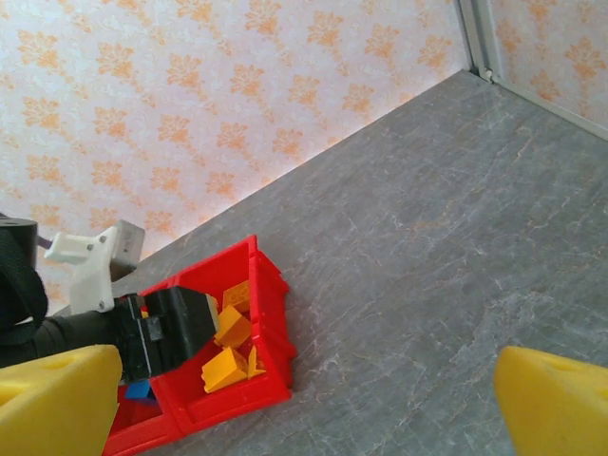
Question: Give the 3D distance separating the spot at (587,169) and the spot at (532,300). Answer in m. A rough figure will do. Return JSON.
Answer: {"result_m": 0.16}

Question: How far is the spot at (401,371) from me, looking through this camera in m? A rough figure will do. Return JSON.
Answer: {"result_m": 0.33}

Question: Where along the depth axis is the spot at (587,169), counting from the camera in m? A rough figure will do. Return JSON.
Answer: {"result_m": 0.37}

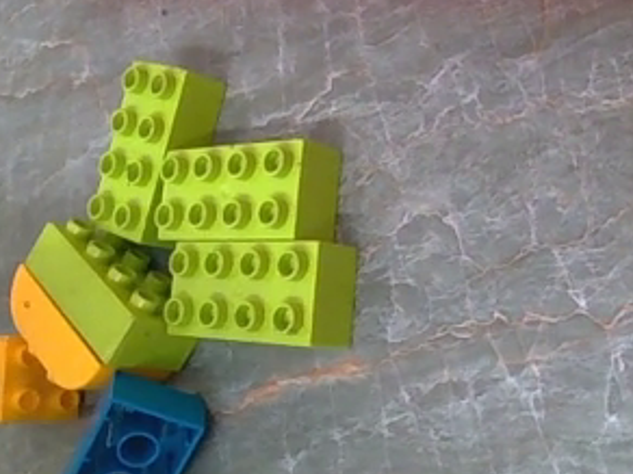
Question: Give the 3D distance separating the spot at (517,397) and the spot at (308,11). Answer in m. A rough figure will do. Return JSON.
Answer: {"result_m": 0.15}

Question: How far is the spot at (530,7) from me, looking through this camera in m? A rough figure will do. Return JSON.
Answer: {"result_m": 0.24}

Question: Where along the depth axis is the spot at (384,202), counting from the camera in m? A rough figure will do. Return JSON.
Answer: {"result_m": 0.27}

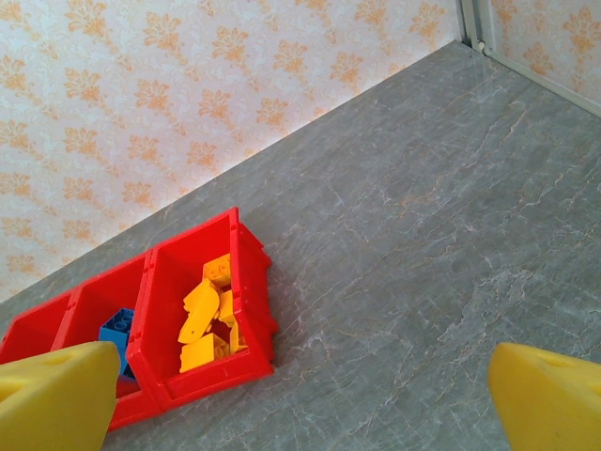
Question: Give the 3D distance separating the spot at (561,385) and the spot at (61,188). Answer in m. A rough figure will do. Return JSON.
Answer: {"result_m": 0.73}

Question: How far is the spot at (61,188) from me, looking through this camera in m? A rough figure will do. Return JSON.
Answer: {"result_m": 0.63}

Question: Where along the depth axis is the spot at (65,218), counting from the camera in m? A rough figure will do. Return JSON.
Answer: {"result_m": 0.66}

